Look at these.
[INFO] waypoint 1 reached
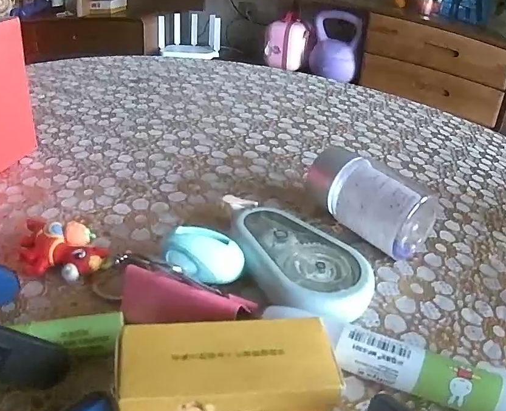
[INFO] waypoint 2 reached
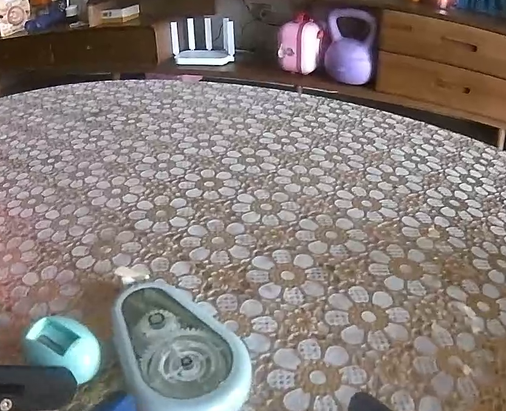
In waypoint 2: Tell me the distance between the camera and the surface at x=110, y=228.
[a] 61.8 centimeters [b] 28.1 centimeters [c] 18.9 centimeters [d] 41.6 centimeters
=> b
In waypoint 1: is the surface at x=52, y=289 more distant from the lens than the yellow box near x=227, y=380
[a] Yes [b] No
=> a
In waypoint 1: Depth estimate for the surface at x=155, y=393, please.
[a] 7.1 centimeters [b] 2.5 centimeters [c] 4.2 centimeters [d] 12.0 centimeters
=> d
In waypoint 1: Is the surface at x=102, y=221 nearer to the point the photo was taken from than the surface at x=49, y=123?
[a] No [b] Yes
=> b
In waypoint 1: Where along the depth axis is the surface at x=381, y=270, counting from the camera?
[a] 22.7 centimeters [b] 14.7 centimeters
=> a
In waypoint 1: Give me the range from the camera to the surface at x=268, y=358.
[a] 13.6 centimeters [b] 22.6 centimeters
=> a
